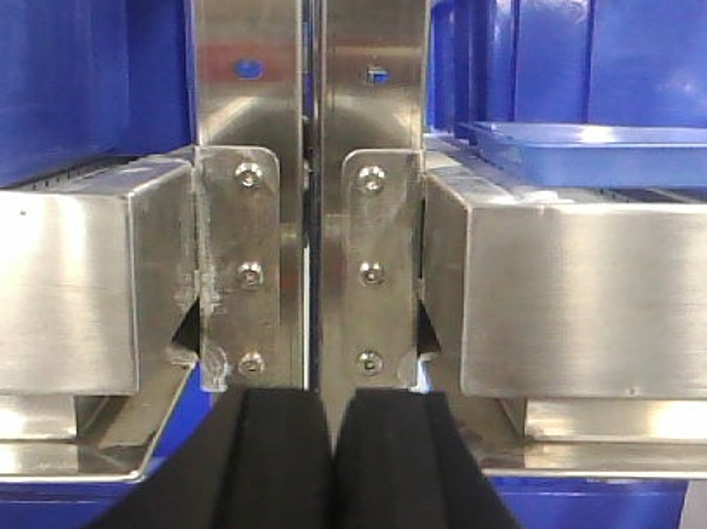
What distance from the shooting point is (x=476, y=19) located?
0.775 metres

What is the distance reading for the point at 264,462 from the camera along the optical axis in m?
0.093

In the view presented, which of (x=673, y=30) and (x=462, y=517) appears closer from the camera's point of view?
(x=462, y=517)

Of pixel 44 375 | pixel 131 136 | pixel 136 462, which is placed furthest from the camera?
pixel 131 136

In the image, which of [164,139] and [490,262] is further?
[164,139]

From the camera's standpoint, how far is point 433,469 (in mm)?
93

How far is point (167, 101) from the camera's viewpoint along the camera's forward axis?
72.4 cm

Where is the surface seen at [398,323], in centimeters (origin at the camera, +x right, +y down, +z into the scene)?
(2.2, 2.9, 41.6)

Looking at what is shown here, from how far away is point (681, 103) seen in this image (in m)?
0.771

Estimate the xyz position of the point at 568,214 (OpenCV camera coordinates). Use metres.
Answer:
(0.075, -0.018, 0.303)

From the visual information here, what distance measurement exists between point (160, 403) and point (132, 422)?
2.5cm

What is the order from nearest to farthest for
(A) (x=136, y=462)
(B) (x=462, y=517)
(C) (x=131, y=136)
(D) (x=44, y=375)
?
(B) (x=462, y=517), (D) (x=44, y=375), (A) (x=136, y=462), (C) (x=131, y=136)

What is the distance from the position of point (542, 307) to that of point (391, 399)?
184 millimetres

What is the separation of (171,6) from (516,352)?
1.753 feet

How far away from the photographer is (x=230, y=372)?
387 millimetres

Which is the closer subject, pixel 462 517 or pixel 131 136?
pixel 462 517

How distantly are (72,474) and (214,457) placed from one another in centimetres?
25.1

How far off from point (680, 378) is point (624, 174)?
22.9 centimetres

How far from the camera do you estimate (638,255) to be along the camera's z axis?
277mm

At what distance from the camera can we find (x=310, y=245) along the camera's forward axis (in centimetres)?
37.7

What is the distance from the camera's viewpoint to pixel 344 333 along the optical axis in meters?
0.387

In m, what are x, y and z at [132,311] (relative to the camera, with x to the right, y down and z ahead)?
(-0.072, 0.015, 0.277)

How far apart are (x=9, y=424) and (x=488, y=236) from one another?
0.601 feet
